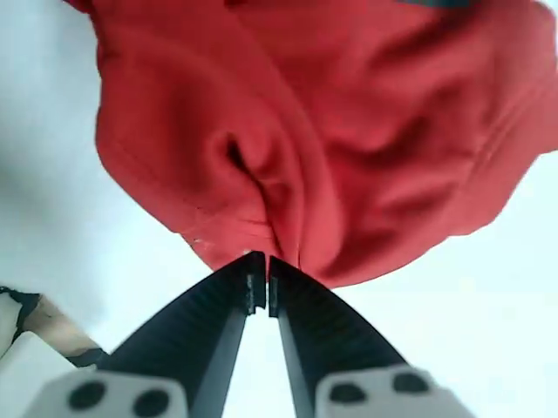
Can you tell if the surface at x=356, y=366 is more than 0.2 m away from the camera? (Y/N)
N
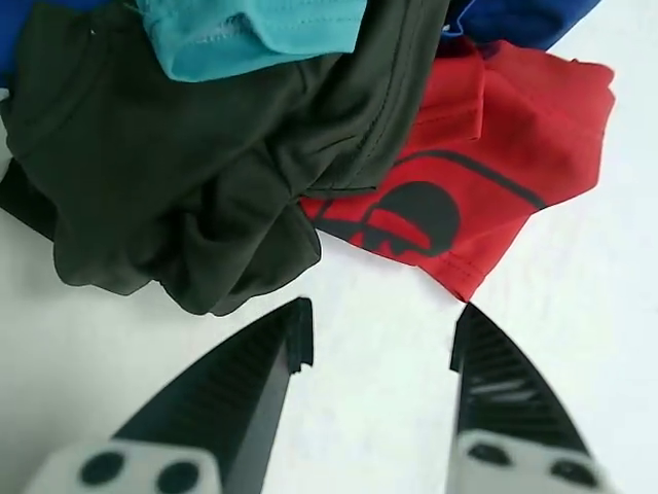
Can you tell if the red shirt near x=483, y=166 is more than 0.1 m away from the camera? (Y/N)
Y
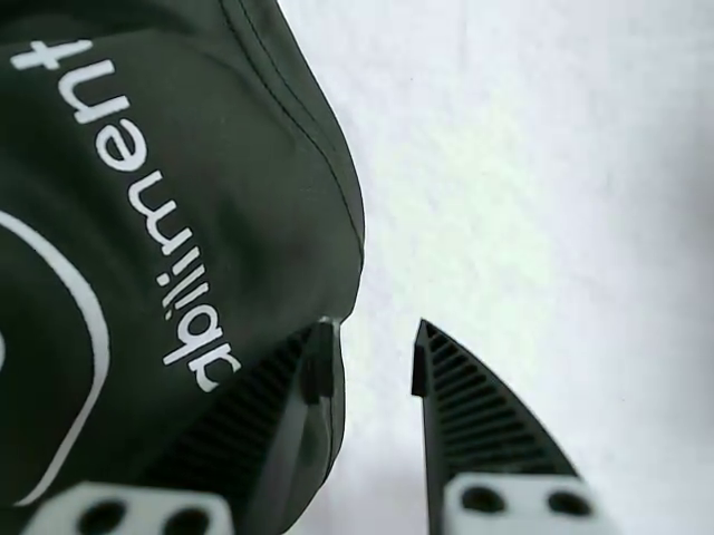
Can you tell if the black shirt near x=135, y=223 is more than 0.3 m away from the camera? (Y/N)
N
